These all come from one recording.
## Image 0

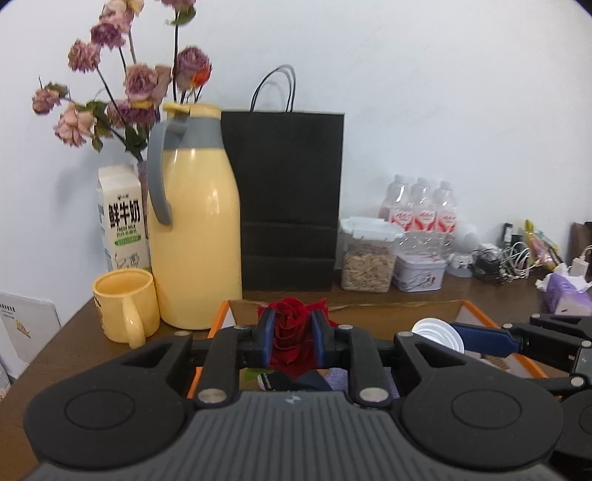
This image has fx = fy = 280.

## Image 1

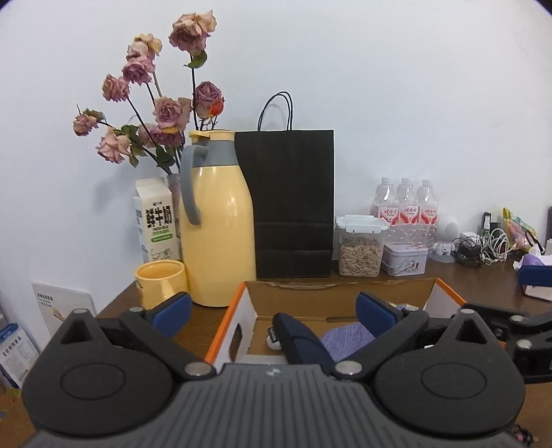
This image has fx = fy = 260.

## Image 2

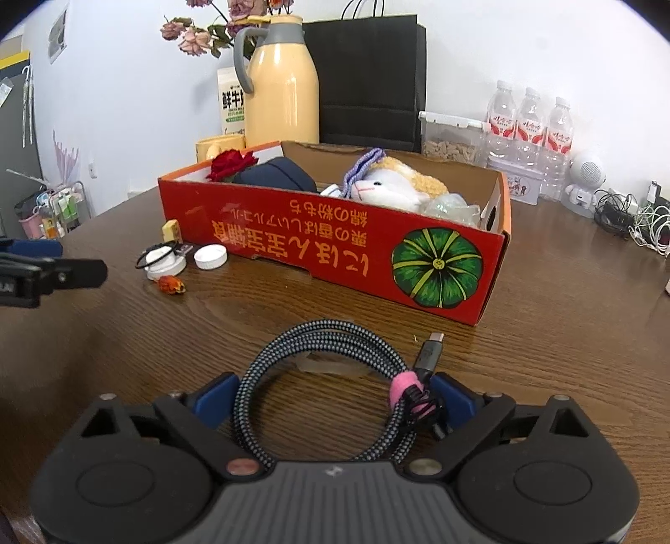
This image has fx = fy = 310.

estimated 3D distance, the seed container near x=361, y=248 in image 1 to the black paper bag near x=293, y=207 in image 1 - 175 mm
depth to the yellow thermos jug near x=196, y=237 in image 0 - 338 mm
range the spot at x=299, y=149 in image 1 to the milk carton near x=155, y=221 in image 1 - 339 mm
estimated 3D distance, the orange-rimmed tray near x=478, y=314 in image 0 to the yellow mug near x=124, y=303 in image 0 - 454 mm
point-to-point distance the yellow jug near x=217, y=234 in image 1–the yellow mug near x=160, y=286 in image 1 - 129 mm
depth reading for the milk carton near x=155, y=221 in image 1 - 500 mm
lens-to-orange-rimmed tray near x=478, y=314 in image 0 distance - 299 mm
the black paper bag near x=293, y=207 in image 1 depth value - 555 mm
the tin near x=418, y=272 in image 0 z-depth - 516 mm
